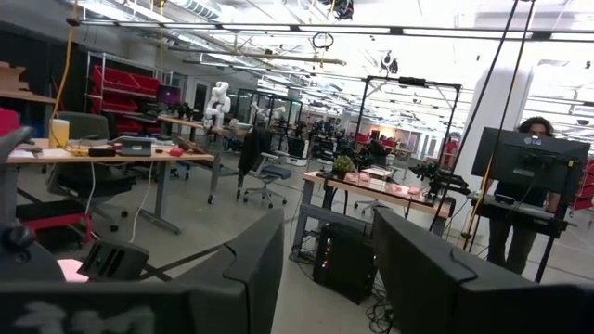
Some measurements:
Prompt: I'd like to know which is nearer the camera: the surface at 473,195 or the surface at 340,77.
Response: surface at 473,195

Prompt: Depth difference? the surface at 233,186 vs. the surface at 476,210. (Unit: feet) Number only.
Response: 8.6

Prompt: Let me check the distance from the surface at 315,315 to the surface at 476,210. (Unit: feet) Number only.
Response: 4.5

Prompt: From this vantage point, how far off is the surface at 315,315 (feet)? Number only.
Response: 6.8

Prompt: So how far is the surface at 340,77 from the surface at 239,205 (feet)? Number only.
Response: 9.3

